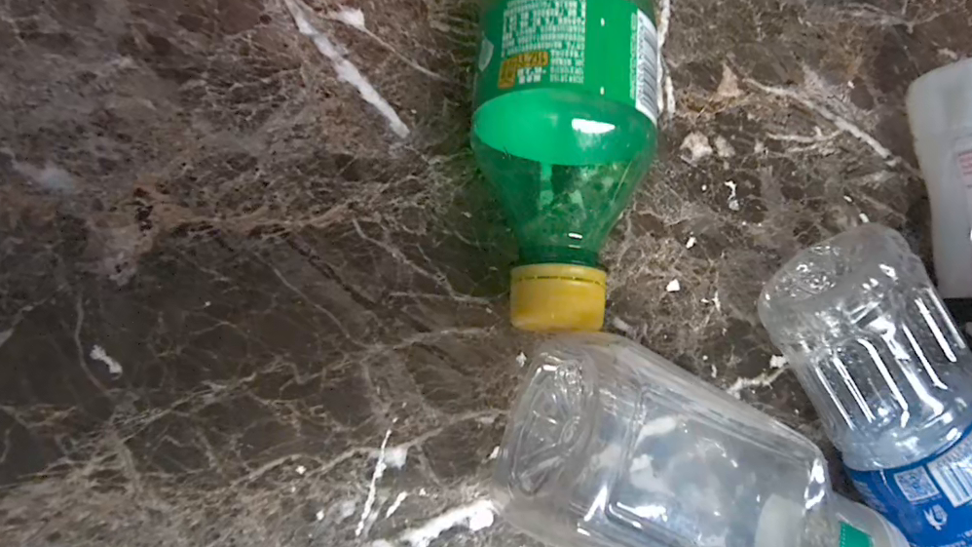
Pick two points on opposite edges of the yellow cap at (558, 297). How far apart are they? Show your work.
Real size ≈ 2.9 cm
Opposite edges: (510, 297), (605, 297)
Size in the image = 605 - 510 = 95 px
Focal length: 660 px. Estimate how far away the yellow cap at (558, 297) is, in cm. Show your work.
Distance from the camera = focal length × real size / size in the image = 660 × 2.9 / 95 = 20.1 cm
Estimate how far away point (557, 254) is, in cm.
20.4
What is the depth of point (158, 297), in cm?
19.0
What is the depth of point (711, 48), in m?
0.297
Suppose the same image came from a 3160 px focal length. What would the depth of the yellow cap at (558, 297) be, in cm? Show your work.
Distance from the camera = focal length × real size / size in the image = 3160 × 2.9 / 95 = 96.5 cm
